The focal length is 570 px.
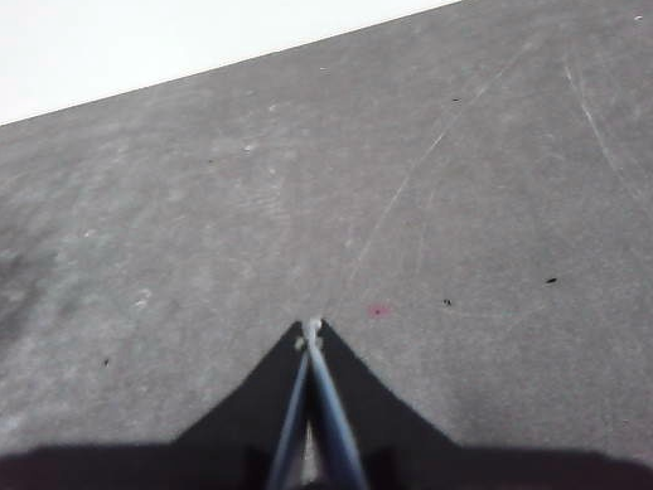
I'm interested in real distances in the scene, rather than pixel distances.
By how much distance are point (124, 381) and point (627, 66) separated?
43.3cm

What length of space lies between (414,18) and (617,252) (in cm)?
49.8

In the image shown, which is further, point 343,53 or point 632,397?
point 343,53

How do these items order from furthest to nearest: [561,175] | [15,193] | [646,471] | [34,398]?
[15,193]
[561,175]
[34,398]
[646,471]

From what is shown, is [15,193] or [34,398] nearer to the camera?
[34,398]

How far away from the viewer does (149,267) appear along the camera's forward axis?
0.395m

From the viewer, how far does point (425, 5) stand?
71.0 centimetres

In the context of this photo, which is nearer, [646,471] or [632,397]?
[646,471]

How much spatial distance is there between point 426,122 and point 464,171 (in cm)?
9.0

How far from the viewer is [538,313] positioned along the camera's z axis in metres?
0.278

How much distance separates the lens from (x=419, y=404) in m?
0.253

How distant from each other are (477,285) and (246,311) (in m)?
0.131

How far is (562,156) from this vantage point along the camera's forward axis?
0.376m

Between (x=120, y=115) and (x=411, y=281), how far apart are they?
1.670 ft

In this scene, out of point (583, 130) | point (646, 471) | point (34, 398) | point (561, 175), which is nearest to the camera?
point (646, 471)

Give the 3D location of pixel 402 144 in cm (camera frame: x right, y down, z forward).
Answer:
(6.0, -7.9, 44.5)

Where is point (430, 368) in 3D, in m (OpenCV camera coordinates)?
(0.048, 0.057, 0.268)

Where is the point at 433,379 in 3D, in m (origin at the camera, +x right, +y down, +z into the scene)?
(0.048, 0.061, 0.262)

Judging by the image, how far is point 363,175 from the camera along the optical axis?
1.387 feet

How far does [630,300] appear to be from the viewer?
0.270 m

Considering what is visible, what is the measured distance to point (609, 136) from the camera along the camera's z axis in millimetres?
380

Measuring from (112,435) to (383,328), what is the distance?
0.145 meters

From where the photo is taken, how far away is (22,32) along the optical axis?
72.0 centimetres
